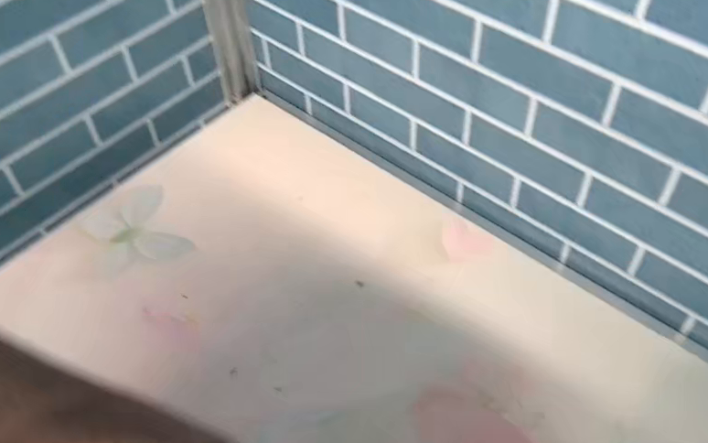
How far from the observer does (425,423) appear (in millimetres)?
467

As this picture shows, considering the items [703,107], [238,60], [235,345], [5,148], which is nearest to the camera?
[703,107]

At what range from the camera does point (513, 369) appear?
49.6 centimetres

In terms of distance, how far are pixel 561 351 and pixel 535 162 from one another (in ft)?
0.55

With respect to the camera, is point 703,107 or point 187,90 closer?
point 703,107

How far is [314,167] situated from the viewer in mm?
674

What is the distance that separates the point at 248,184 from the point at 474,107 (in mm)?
242

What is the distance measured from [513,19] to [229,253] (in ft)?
1.04

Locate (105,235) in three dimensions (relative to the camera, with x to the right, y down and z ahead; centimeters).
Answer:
(-24.0, 1.7, 61.9)

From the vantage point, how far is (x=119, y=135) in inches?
26.44

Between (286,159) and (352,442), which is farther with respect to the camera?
(286,159)

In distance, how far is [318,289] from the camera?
1.837ft

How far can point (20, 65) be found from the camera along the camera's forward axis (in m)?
0.58

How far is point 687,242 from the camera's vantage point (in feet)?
1.66

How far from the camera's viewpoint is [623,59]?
0.47 meters

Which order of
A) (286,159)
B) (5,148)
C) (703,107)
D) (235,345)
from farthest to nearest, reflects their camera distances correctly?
1. (286,159)
2. (5,148)
3. (235,345)
4. (703,107)

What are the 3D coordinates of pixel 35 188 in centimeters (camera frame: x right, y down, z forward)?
(-30.9, -2.6, 62.8)

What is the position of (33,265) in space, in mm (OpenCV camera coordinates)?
(-300, 43, 597)

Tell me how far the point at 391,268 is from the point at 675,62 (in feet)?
0.91

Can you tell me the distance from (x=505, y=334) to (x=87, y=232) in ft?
1.35

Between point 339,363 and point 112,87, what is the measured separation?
1.161ft

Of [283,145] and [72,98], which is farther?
[283,145]

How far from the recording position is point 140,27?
642mm
